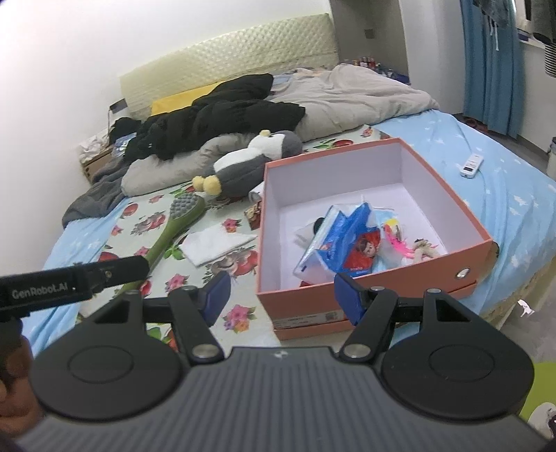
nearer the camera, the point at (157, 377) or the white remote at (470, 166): The point at (157, 377)
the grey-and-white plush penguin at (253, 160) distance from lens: 64.6 centimetres
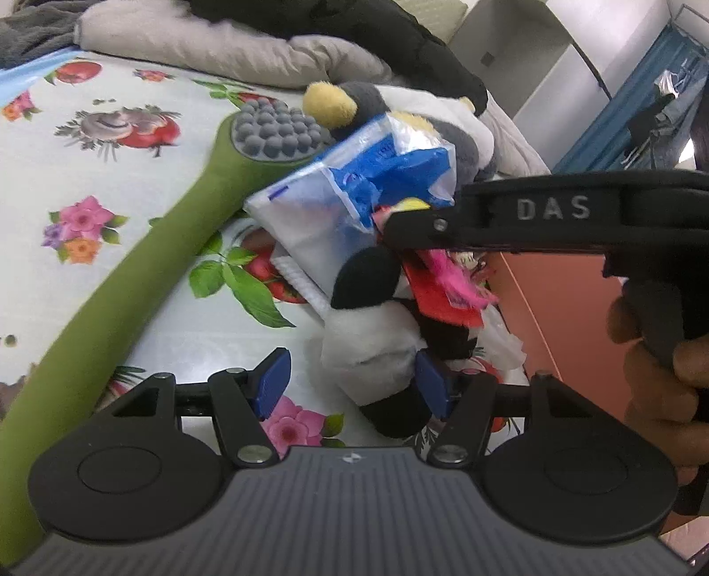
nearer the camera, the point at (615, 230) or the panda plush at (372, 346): The point at (615, 230)
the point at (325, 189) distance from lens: 18.9 centimetres
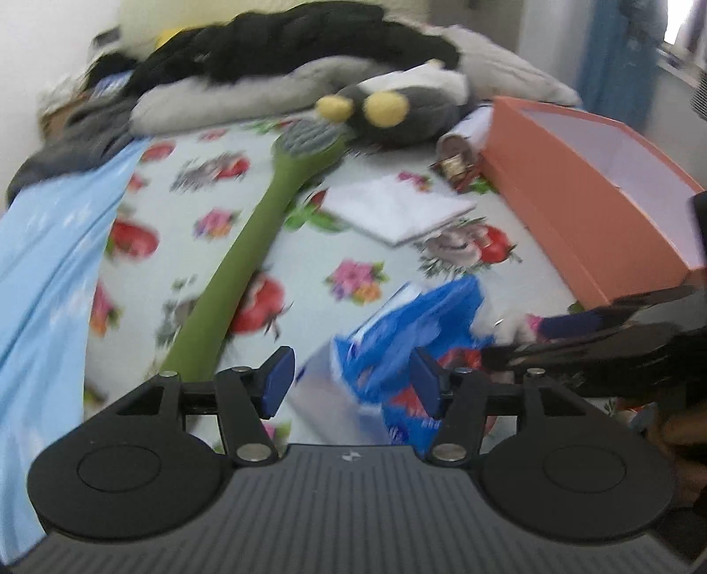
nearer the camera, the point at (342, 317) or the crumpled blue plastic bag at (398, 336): The crumpled blue plastic bag at (398, 336)
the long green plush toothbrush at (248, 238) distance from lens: 30.4 centimetres
